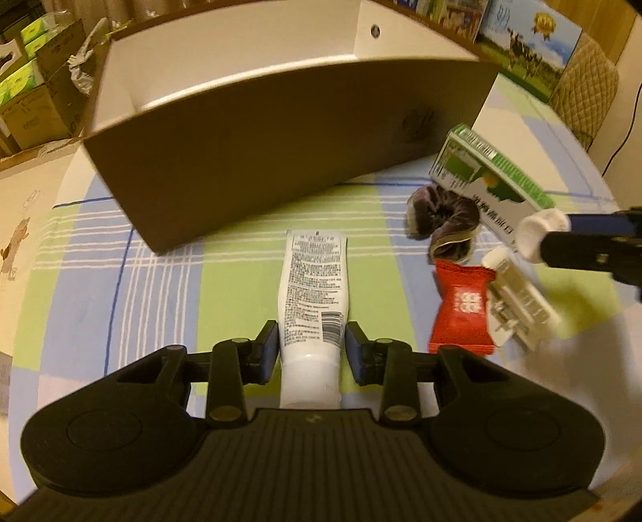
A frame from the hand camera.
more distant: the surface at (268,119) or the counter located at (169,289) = counter located at (169,289)
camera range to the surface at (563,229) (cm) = 12.8
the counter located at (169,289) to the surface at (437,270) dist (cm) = 19.7
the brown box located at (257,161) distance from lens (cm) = 18.7
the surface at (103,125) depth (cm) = 14.9
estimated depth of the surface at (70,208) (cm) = 23.2
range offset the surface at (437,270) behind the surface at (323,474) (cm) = 16.3
